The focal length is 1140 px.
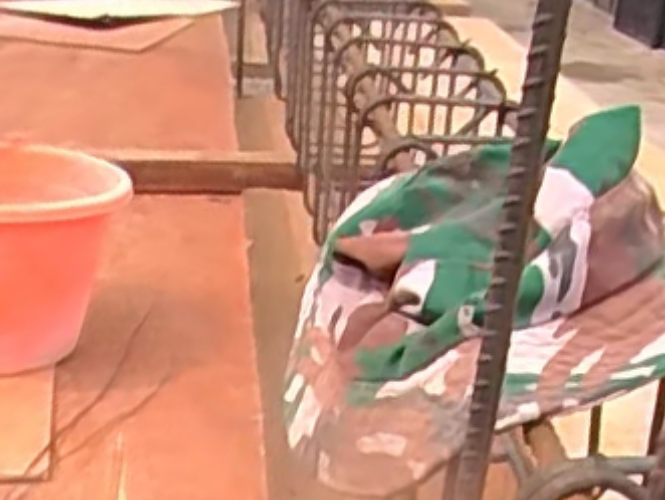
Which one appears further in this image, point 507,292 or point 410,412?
point 410,412

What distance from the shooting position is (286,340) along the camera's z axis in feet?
5.892

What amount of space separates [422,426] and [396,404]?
0.024m

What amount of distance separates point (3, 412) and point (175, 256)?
430mm

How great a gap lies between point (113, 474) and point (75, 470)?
0.031 m

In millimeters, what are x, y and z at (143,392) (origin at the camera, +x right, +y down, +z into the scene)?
(-168, 127, 1010)

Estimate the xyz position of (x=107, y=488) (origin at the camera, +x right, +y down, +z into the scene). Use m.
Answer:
(-0.173, 0.183, 0.867)

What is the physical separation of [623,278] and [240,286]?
0.790 metres

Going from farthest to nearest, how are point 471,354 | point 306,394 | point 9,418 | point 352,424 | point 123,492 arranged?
point 9,418 → point 123,492 → point 306,394 → point 352,424 → point 471,354

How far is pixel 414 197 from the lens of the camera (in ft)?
2.119

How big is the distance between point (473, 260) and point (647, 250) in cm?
8.2

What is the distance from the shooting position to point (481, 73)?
40.76 inches

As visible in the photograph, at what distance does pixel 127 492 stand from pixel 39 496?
6.5cm

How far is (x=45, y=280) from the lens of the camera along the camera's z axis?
98.9 cm

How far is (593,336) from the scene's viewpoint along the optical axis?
19.50 inches

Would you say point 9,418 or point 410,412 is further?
point 9,418

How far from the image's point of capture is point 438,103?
0.930 m

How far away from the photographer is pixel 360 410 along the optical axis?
53.3 cm

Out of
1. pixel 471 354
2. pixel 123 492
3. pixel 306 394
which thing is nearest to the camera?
pixel 471 354

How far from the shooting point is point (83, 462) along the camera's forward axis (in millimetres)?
896

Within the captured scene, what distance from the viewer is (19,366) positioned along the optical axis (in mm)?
1024

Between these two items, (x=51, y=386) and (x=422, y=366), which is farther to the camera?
(x=51, y=386)

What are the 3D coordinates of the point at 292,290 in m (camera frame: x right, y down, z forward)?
(-0.065, 0.065, 1.832)
